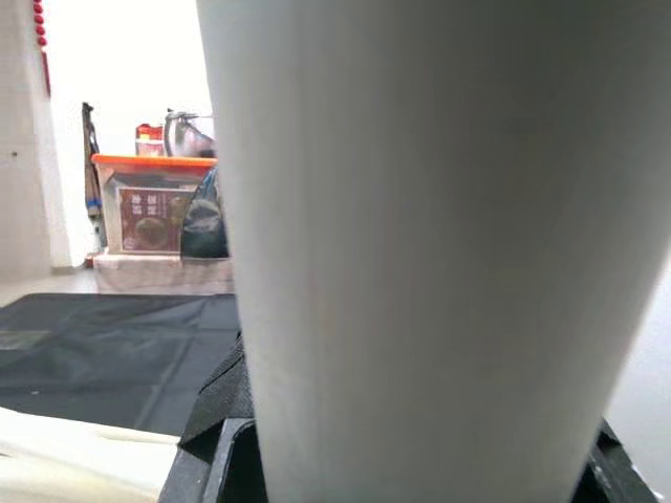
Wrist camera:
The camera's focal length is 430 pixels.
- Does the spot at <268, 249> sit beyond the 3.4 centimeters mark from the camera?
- yes
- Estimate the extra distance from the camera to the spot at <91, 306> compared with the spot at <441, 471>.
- 75.9 centimeters
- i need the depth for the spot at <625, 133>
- 4.0 centimeters
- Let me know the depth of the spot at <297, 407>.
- 5.8 centimeters
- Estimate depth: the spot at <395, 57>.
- 3.8 centimeters
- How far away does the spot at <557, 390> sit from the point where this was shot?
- 5.2 centimeters
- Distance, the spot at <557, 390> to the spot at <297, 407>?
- 3.4 centimeters
